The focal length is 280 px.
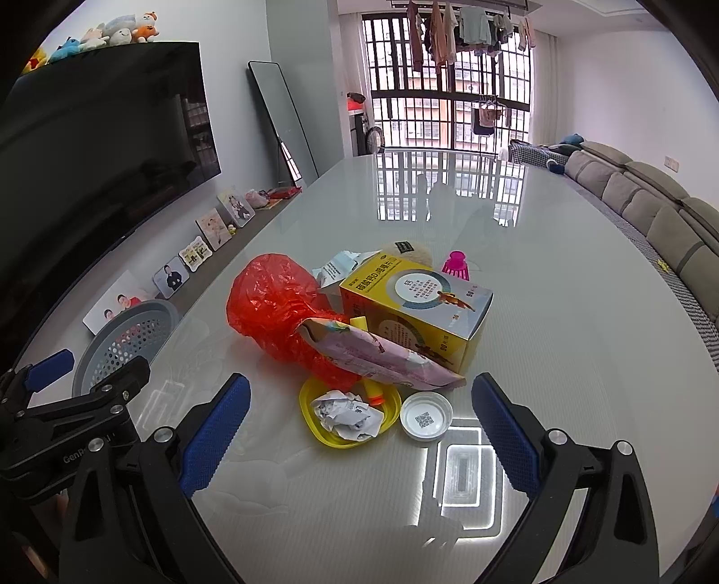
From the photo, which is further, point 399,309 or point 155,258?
point 155,258

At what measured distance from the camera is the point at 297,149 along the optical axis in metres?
1.881

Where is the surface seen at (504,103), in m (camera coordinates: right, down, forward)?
(1.959, -2.781, 2.624)

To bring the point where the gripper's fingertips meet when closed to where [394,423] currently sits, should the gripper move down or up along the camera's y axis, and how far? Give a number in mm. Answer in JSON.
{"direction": "down", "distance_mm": 57}

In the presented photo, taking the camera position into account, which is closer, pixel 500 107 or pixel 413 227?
pixel 413 227

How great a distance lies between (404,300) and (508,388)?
125mm

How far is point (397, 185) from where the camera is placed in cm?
63.7

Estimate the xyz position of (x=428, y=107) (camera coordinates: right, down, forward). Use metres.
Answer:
(0.919, -2.729, 2.992)

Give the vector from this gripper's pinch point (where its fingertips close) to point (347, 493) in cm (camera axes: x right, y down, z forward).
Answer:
(-1.1, 9.7, 3.6)

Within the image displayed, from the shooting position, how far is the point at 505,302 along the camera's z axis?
0.299 meters

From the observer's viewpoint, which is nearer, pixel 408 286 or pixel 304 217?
pixel 408 286

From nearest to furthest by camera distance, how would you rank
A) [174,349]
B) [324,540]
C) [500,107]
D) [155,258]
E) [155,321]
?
[324,540]
[174,349]
[155,321]
[155,258]
[500,107]

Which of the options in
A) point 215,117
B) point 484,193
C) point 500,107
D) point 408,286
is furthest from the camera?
point 500,107

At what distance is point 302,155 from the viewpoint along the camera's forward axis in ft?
6.408

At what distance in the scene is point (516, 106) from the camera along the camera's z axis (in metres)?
2.610

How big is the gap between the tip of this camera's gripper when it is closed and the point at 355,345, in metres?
0.052

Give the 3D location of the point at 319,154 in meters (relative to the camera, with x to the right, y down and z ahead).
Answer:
(-0.345, -1.275, 2.050)

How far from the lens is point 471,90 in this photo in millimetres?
2658

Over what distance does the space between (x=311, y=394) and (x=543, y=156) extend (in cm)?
308.6

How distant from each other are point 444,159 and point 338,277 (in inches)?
32.76

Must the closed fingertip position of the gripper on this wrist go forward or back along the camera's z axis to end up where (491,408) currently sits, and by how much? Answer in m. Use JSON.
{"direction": "back", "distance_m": 0.039}

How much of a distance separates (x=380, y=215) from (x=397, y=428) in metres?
0.401

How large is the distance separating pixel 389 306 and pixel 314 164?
89.86 inches

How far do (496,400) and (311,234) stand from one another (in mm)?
431

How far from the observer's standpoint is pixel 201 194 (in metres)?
1.202

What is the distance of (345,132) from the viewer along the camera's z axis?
6.712 feet

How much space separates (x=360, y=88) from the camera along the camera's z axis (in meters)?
2.634
